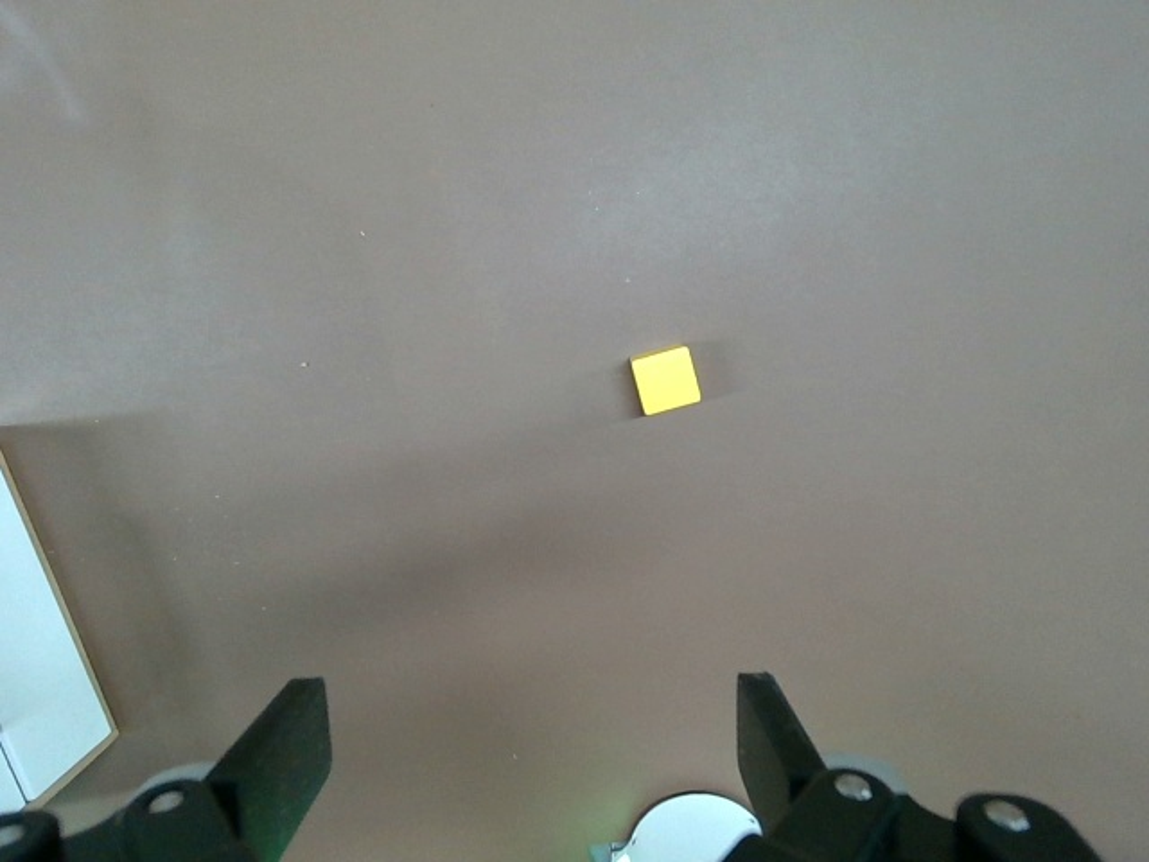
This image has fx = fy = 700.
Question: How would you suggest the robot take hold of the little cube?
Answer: Grip it gently by opposite sides.

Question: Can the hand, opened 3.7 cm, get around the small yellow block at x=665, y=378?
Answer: no

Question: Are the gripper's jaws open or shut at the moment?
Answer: The gripper is open, with its two black fingers spread wide apart.

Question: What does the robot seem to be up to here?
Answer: Probably reaching to pick up a block.

